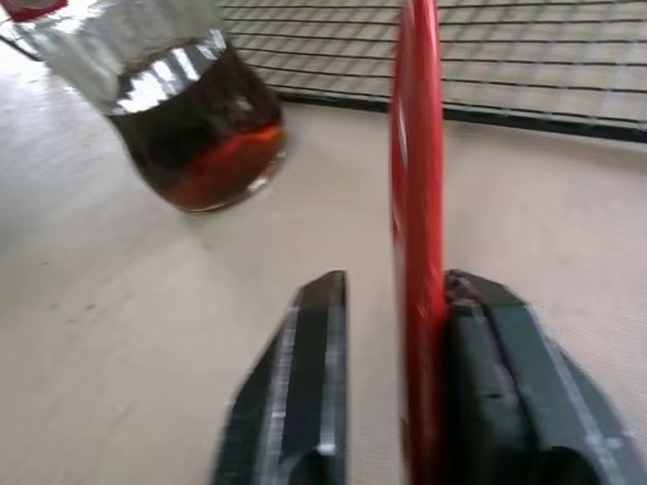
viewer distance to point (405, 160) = 8.0 centimeters
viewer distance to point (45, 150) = 28.1 centimeters
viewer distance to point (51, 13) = 14.2 centimeters
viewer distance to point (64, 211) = 23.5 centimeters
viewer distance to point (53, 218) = 23.5 centimeters
